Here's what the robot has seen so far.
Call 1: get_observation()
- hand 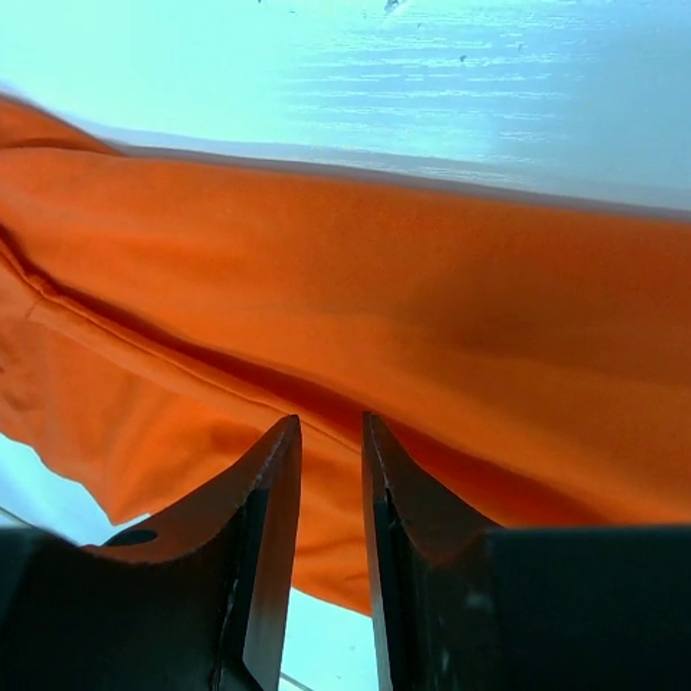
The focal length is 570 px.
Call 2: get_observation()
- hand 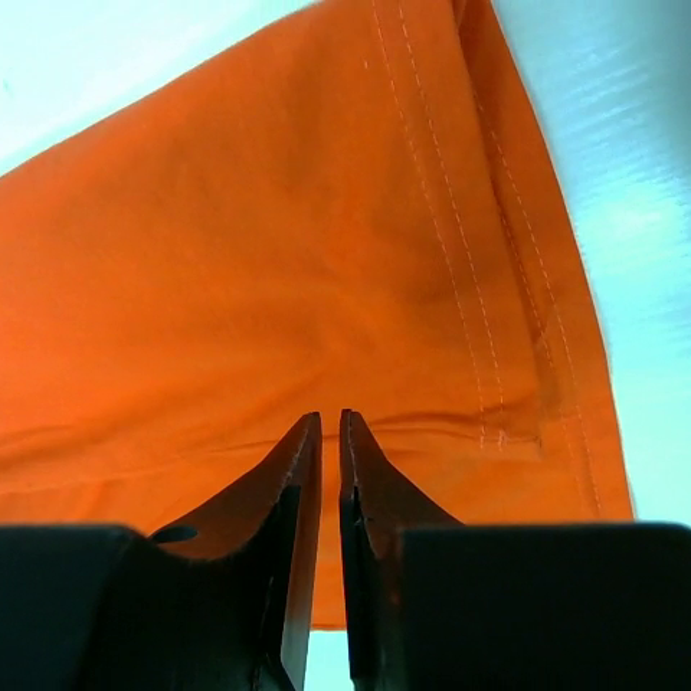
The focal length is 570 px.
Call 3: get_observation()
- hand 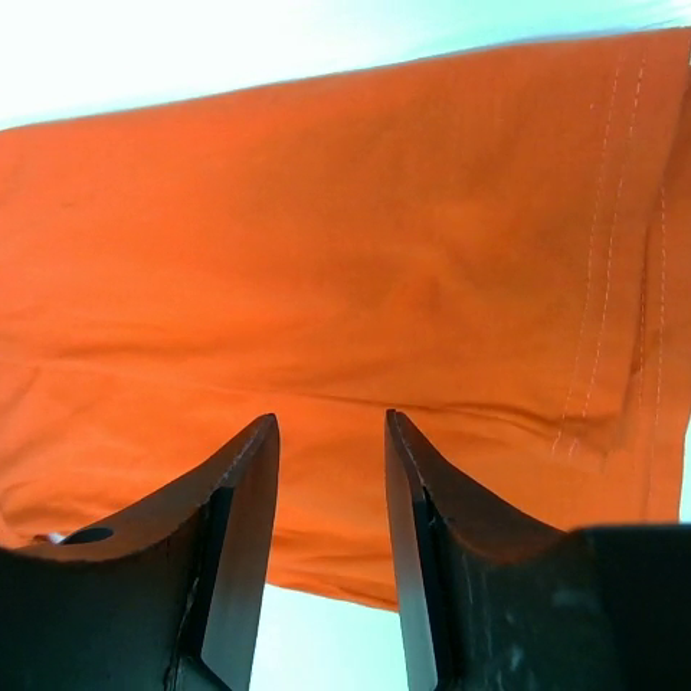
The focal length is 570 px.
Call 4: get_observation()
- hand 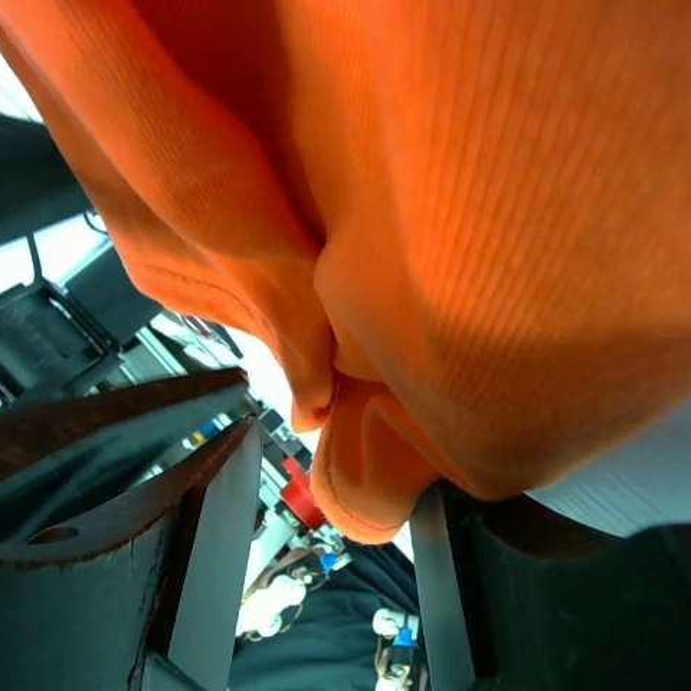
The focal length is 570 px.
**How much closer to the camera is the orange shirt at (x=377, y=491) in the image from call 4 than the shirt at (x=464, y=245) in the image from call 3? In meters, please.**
0.086

